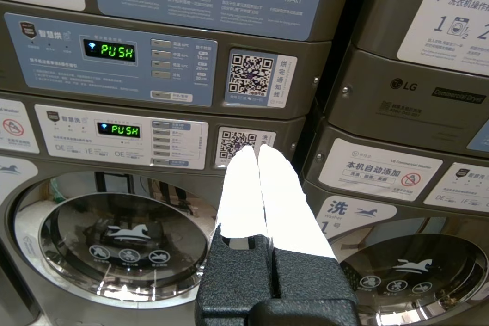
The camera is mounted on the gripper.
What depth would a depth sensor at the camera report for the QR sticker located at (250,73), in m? The distance from the camera to the QR sticker located at (250,73) comes out to 0.454 m.
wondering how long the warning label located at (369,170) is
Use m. The longest visible dimension of the warning label located at (369,170) is 0.197 m.
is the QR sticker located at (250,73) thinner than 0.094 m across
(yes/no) yes
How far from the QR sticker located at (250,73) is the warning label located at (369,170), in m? Between the warning label located at (369,170) and the QR sticker located at (250,73), the distance is 0.288 m.
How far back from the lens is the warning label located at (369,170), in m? The distance from the camera to the warning label located at (369,170) is 0.554 m.
